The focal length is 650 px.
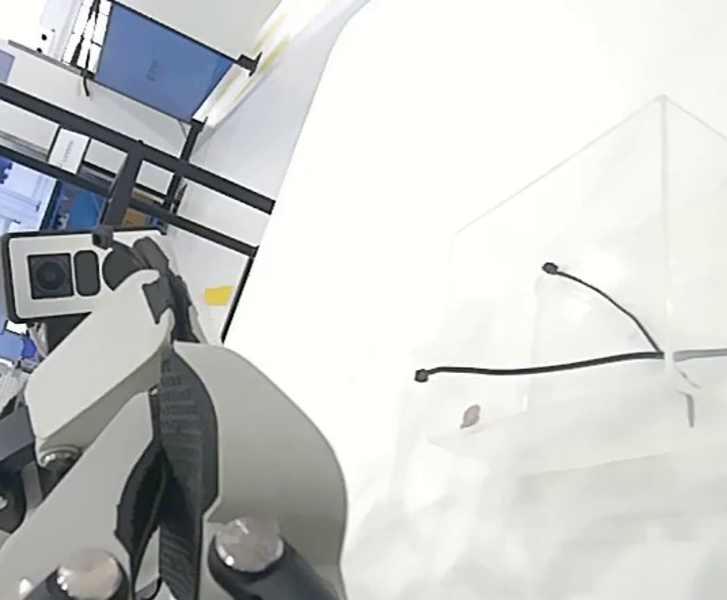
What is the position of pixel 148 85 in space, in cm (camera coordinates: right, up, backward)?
(-101.2, 100.6, -308.9)

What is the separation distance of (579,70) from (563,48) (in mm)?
24

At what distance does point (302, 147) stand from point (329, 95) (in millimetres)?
53

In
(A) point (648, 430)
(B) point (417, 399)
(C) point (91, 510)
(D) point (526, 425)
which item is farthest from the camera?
(B) point (417, 399)

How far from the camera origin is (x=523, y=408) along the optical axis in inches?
11.50

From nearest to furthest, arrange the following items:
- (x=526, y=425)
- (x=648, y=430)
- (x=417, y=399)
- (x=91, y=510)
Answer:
(x=91, y=510) < (x=648, y=430) < (x=526, y=425) < (x=417, y=399)

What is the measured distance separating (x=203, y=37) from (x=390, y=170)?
2625 mm

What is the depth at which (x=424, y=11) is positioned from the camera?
1.746 feet

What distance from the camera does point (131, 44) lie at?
113.85 inches

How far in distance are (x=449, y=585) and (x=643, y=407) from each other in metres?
0.11

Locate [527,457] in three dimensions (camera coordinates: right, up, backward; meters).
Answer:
(0.061, -0.064, -0.278)

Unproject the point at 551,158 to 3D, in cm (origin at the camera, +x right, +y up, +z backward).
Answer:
(8.2, 6.2, -34.1)

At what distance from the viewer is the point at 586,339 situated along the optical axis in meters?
0.28

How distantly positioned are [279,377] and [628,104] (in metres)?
0.30

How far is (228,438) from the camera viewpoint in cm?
9.0

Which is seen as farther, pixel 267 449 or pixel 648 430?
pixel 648 430

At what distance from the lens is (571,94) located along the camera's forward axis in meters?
0.35

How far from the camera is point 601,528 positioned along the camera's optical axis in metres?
0.24

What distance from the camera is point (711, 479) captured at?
21.7cm

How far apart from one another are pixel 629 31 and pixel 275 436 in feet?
0.98

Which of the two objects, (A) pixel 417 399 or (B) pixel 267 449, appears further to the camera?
(A) pixel 417 399

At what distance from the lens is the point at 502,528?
27.4cm
